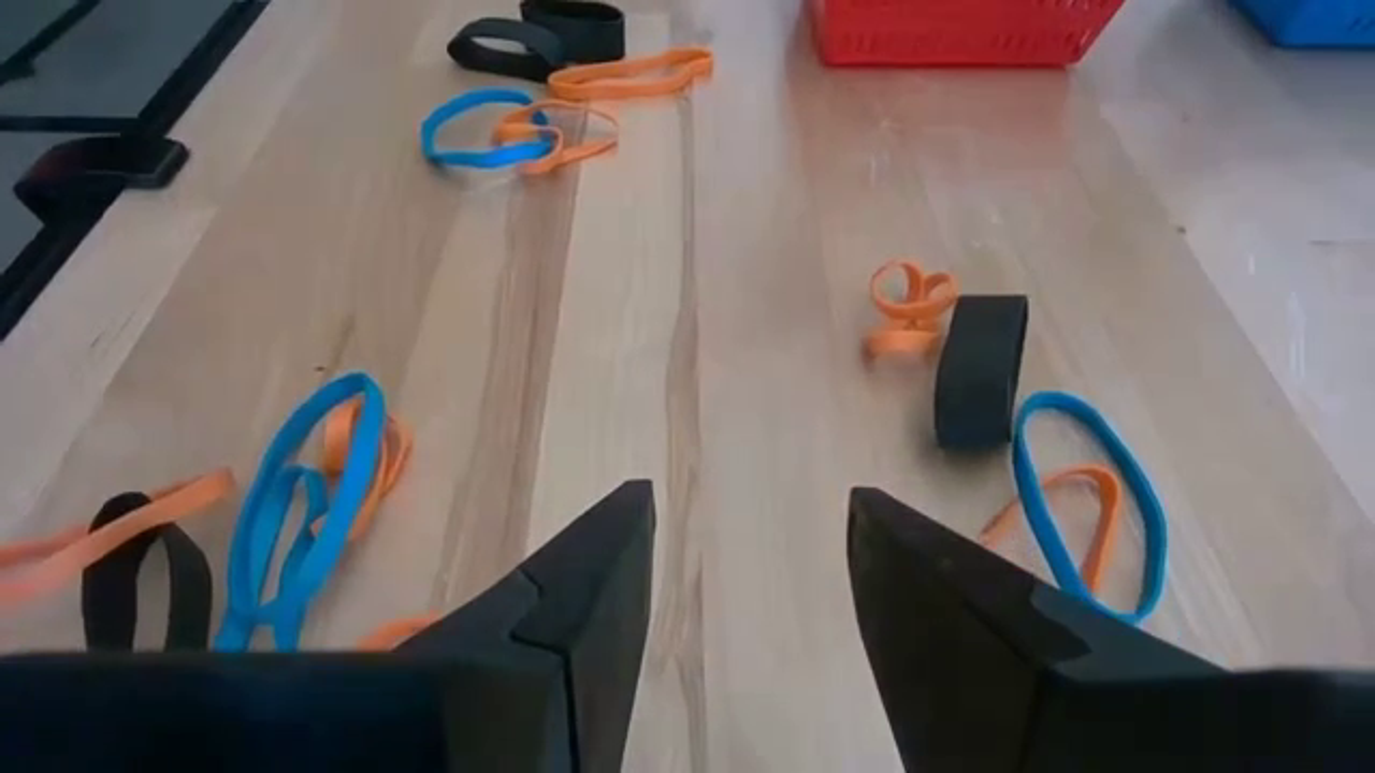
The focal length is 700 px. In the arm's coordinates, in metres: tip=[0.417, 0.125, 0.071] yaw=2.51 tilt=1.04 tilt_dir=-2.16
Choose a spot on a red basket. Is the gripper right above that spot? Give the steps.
Red basket: pixel (1023, 33)
Where the gripper would land: (753, 666)
Gap right in the picture ≈ 0.139 m
Gap up in the picture ≈ 0.280 m
Picture right, in the arm's axes = (cos(yaw), sin(yaw)) = (cos(2.51), sin(2.51)) = (-0.807, 0.590)
Picture up, in the arm's axes = (-sin(yaw), cos(yaw)) = (-0.590, -0.807)
Move = gap right * picture right + gap up * picture up = 0.139 * (-0.807, 0.590) + 0.280 * (-0.590, -0.807) = (-0.277, -0.144) m
Goal = tip + move = (0.417, 0.125) + (-0.277, -0.144) = (0.140, -0.019) m
Length of the move = sqrt((-0.277)^2 + (-0.144)^2) = 0.312 m
Lined up (within 0.02 m)? 0.312 >= 0.02, so no
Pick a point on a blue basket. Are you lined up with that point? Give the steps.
Blue basket: pixel (1292, 33)
Where the gripper would land: (753, 666)
Gap right in the picture ≈ 0.283 m
Gap up in the picture ≈ 0.305 m
Picture right, in the arm's axes = (cos(yaw), sin(yaw)) = (cos(2.51), sin(2.51)) = (-0.807, 0.590)
Picture up, in the arm's axes = (-sin(yaw), cos(yaw)) = (-0.590, -0.807)
Move = gap right * picture right + gap up * picture up = 0.283 * (-0.807, 0.590) + 0.305 * (-0.590, -0.807) = (-0.408, -0.079) m
Goal = tip + move = (0.417, 0.125) + (-0.408, -0.079) = (0.009, 0.046) m
Length of the move = sqrt((-0.408)^2 + (-0.079)^2) = 0.416 m
Lined up (within 0.02 m)? 0.416 >= 0.02, so no
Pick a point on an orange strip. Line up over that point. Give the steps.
Orange strip: pixel (589, 82)
Where the gripper would land: (753, 666)
Gap right in the picture ≈ -0.063 m
Gap up in the picture ≈ 0.256 m
Picture right, in the arm's axes = (cos(yaw), sin(yaw)) = (cos(2.51), sin(2.51)) = (-0.807, 0.590)
Picture up, in the arm's axes = (-sin(yaw), cos(yaw)) = (-0.590, -0.807)
Move = gap right * picture right + gap up * picture up = -0.063 * (-0.807, 0.590) + 0.256 * (-0.590, -0.807) = (-0.100, -0.244) m
Goal = tip + move = (0.417, 0.125) + (-0.100, -0.244) = (0.317, -0.119) m
Length of the move = sqrt((-0.100)^2 + (-0.244)^2) = 0.264 m
Lined up before moving (within 0.02 m)? 0.264 >= 0.02, so no
